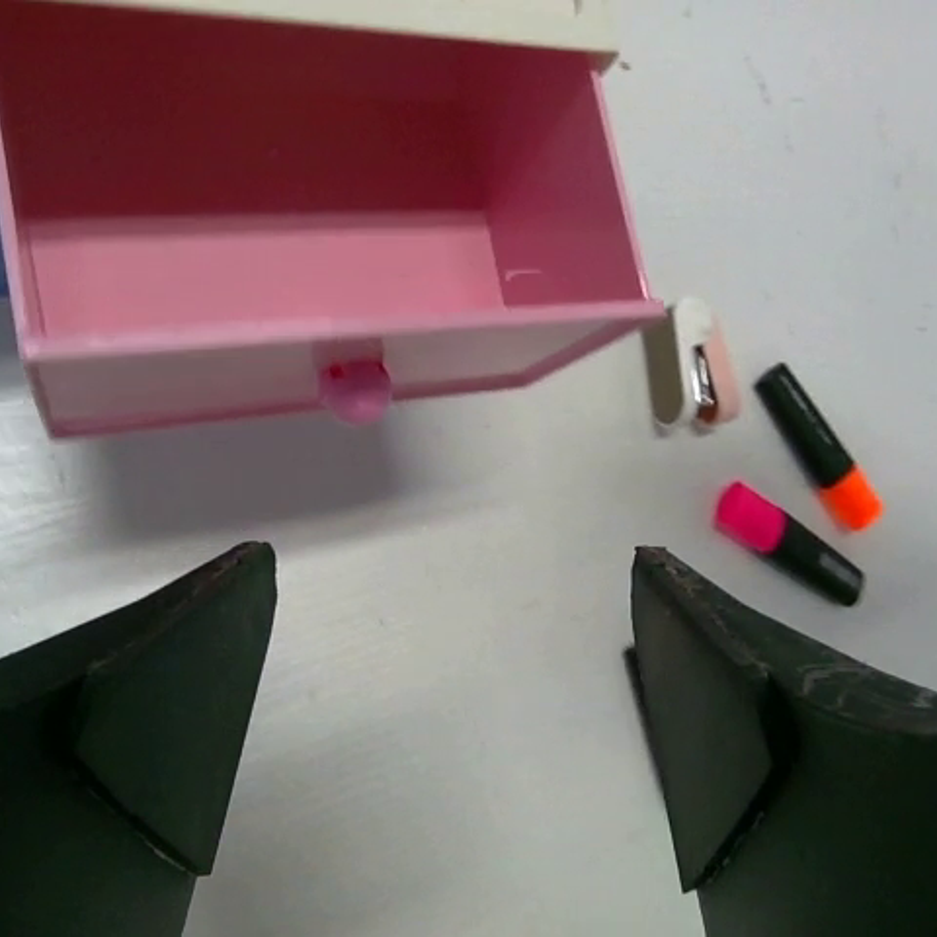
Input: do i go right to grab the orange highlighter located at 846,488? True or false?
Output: True
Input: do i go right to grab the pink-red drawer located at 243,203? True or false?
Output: False
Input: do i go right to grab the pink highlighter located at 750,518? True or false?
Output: True
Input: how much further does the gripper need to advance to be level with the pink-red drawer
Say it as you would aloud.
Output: Twelve centimetres
